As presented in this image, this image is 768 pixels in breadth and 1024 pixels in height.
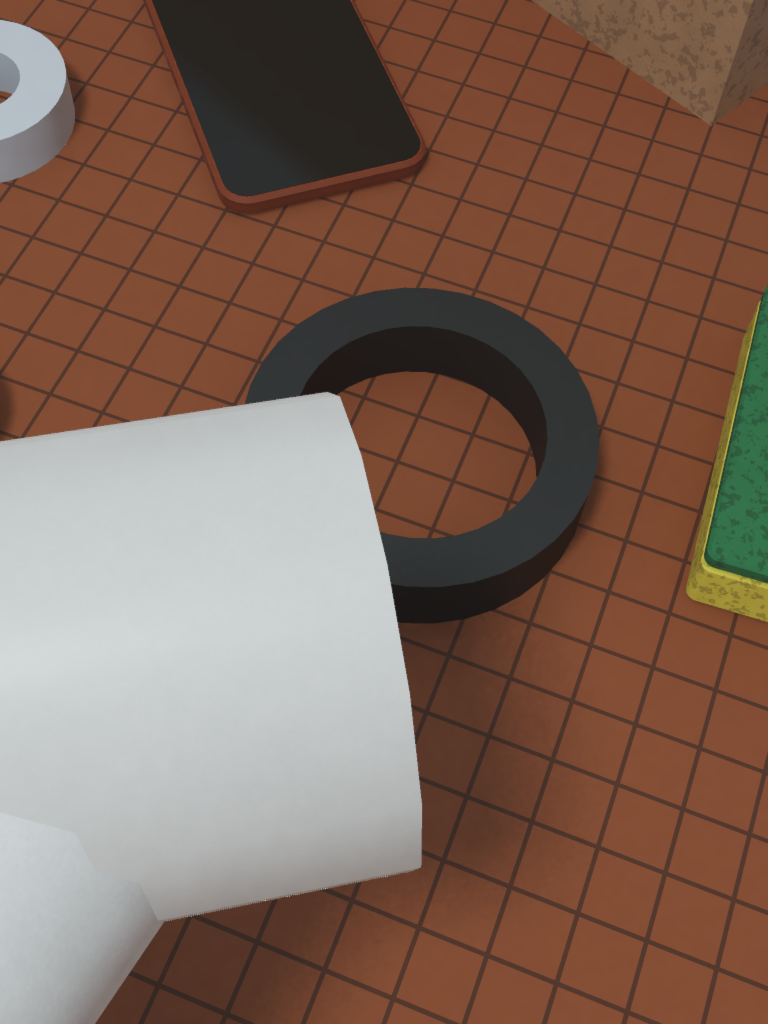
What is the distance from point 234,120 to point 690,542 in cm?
22.4

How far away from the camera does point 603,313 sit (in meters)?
0.437

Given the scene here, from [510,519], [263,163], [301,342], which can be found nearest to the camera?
[510,519]

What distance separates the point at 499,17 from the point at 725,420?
0.674 ft

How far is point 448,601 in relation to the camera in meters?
0.365

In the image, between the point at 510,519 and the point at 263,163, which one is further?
the point at 263,163

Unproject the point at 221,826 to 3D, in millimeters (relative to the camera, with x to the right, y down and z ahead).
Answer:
(-23, 44, 179)

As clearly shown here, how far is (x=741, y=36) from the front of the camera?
1.471ft

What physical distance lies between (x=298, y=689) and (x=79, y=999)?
55 millimetres

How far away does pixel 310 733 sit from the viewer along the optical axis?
17.6cm

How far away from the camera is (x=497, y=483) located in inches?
15.81

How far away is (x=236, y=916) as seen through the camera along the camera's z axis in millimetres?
333

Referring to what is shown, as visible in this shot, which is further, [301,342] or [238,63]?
[238,63]

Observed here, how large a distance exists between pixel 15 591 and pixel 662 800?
0.752 ft

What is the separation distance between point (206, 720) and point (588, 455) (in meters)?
0.227

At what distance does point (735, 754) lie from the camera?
0.360 m

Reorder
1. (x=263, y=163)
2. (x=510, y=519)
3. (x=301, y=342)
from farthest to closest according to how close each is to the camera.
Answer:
1. (x=263, y=163)
2. (x=301, y=342)
3. (x=510, y=519)

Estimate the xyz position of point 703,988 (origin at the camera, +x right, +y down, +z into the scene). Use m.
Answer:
(0.082, 0.122, 0.328)

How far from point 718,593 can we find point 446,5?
27.6cm

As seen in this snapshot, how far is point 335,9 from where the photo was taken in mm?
497

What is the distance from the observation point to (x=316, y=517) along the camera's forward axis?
0.182 meters

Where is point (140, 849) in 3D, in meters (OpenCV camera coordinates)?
(-0.034, 0.047, 0.178)
